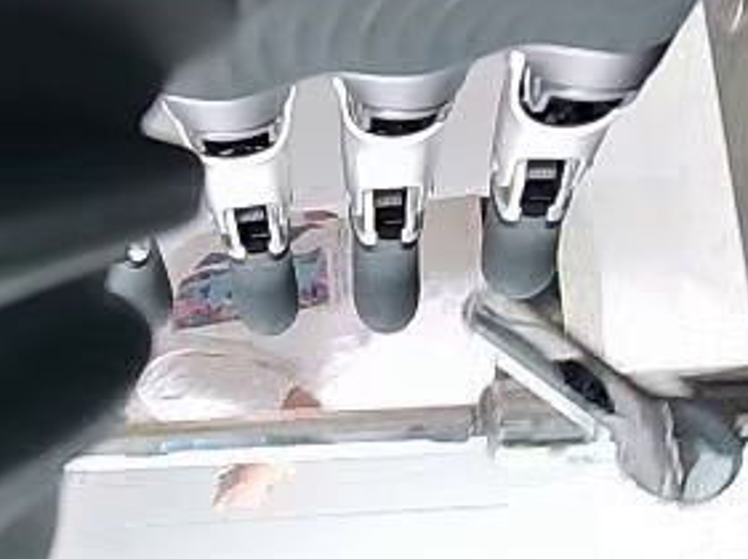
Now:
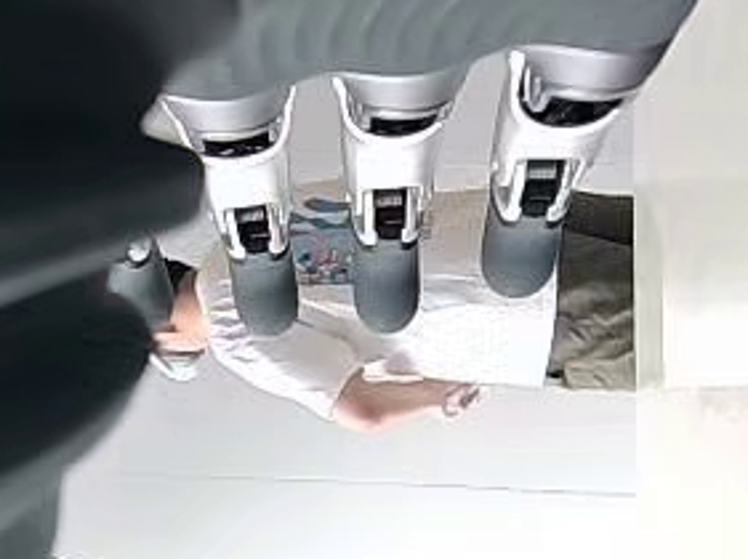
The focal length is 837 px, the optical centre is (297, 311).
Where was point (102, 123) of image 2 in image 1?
on the gripper
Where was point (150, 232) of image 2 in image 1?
on the gripper
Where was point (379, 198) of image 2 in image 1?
on the gripper
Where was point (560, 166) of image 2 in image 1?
on the gripper
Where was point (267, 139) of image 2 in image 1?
on the gripper
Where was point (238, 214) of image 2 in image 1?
on the gripper
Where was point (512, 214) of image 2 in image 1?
on the gripper
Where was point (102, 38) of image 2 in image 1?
on the gripper
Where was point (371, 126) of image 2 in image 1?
on the gripper
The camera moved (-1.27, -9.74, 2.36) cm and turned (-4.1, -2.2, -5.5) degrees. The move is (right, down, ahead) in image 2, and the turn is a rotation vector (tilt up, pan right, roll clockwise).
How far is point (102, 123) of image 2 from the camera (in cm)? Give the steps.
Match in image 1: it moves with the camera, so can't triangulate
Depth by eye ≈ 6.6 cm
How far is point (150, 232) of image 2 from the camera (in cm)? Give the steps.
Match in image 1: it moves with the camera, so can't triangulate
Depth by eye ≈ 7.5 cm
